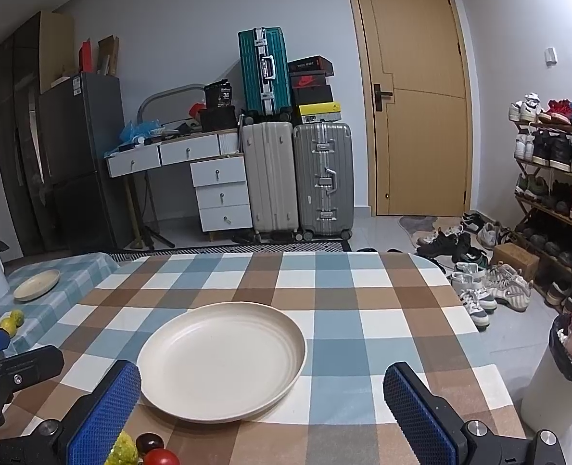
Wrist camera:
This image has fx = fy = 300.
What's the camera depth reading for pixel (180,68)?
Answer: 2.36 meters
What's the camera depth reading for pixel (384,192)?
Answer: 2.89 meters
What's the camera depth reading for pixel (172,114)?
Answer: 2.44 meters
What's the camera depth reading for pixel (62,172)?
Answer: 2.08 meters
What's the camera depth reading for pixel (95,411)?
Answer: 0.06 meters
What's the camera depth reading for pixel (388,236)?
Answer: 2.35 meters
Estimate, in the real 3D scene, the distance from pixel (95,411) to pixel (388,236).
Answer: 2.46 meters
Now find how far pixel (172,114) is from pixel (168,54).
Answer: 0.66 meters
